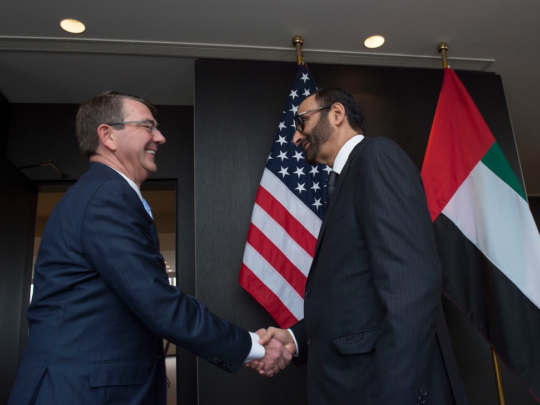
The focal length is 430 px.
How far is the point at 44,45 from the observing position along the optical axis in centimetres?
289

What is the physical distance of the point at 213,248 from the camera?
9.16 feet

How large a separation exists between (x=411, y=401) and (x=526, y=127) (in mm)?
4796

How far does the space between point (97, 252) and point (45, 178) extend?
2.68m

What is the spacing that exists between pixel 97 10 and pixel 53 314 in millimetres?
2036

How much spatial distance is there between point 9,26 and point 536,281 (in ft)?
11.3

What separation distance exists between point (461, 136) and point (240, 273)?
1.66 metres

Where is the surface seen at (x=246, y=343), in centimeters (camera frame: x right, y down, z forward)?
(-8, 50, 153)

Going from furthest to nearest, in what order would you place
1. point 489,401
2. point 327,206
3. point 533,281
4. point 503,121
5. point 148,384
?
point 503,121 → point 489,401 → point 533,281 → point 327,206 → point 148,384

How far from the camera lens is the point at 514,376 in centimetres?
289

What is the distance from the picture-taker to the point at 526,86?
384 centimetres

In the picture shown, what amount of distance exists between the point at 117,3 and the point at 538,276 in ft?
9.36

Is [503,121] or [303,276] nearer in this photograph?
[303,276]

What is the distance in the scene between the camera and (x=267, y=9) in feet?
8.80

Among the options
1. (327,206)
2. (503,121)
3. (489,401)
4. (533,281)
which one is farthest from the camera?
(503,121)

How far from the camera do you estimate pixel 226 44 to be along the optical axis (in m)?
3.00

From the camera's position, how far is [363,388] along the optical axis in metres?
1.16

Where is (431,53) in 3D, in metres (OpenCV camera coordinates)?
(1.21, -1.12, 3.23)

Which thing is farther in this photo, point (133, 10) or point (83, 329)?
point (133, 10)

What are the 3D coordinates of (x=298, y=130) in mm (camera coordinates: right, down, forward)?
(130, -329, 1978)

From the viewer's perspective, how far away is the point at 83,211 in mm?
1277

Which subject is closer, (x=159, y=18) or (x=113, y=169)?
(x=113, y=169)

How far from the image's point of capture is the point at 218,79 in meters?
3.10
